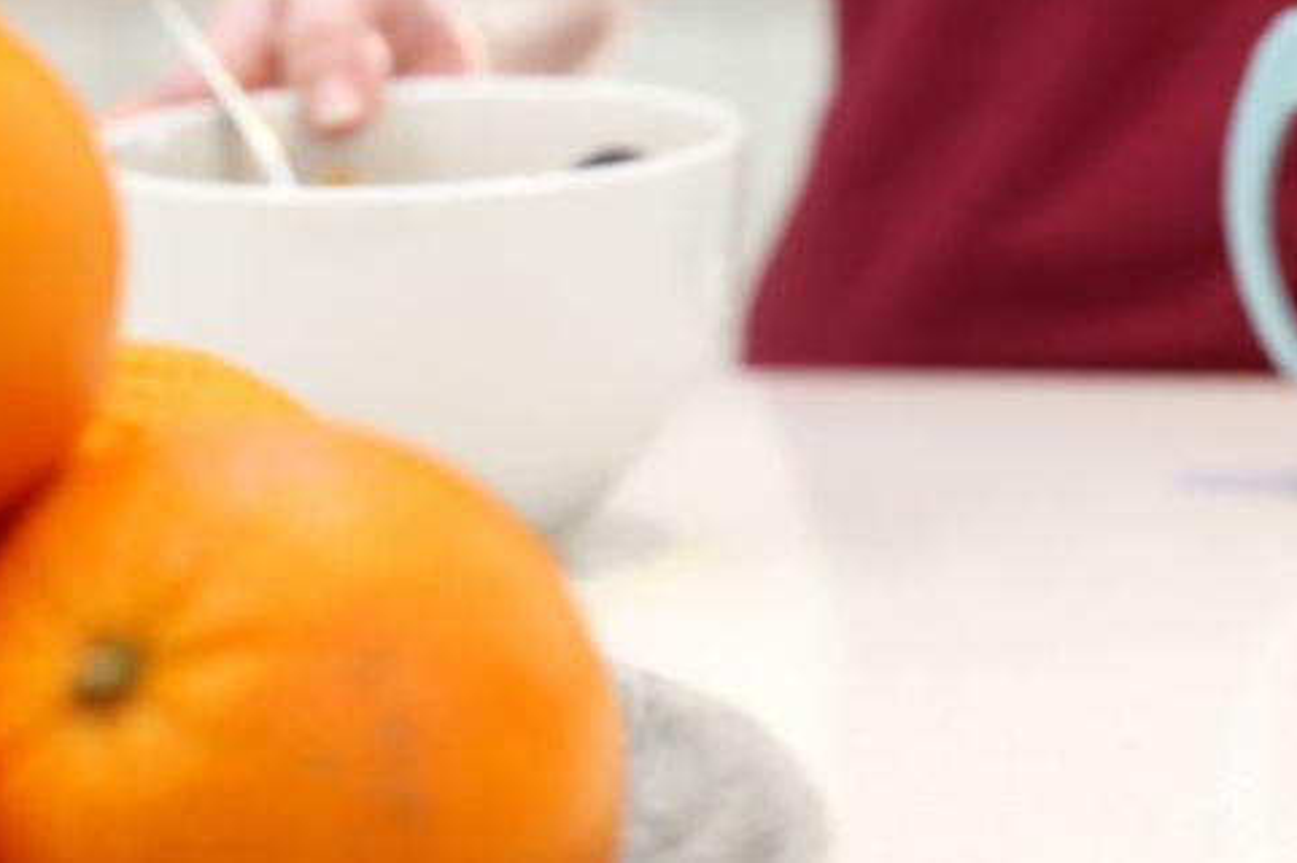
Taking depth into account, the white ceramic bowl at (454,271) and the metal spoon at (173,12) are 0.109 metres apart.
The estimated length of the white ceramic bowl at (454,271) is 0.124 metres.
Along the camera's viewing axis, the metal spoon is 1.042 metres out.
